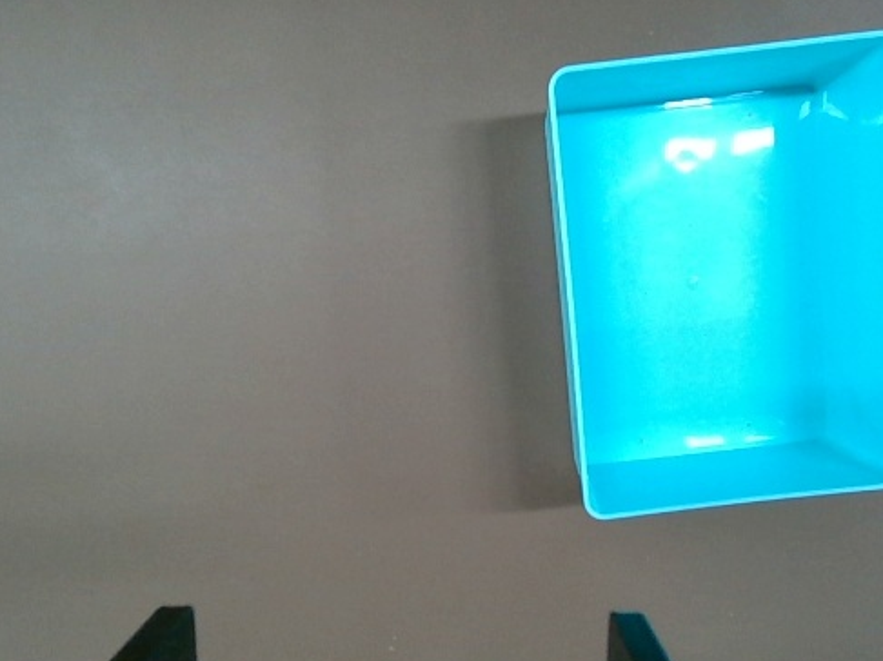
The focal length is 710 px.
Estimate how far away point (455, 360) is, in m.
0.601
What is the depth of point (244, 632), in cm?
64.2
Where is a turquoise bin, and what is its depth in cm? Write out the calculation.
Position in the image: (860, 258)
Edges: (721, 49), (762, 499)
Size in the image = sqrt((762 - 721)^2 + (499 - 49)^2) = 452 px
True size ≈ 32.1 cm
Depth = focal length * true size / size in the image = 710 * 32.1 / 452 = 50.4 cm
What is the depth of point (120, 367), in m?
0.603
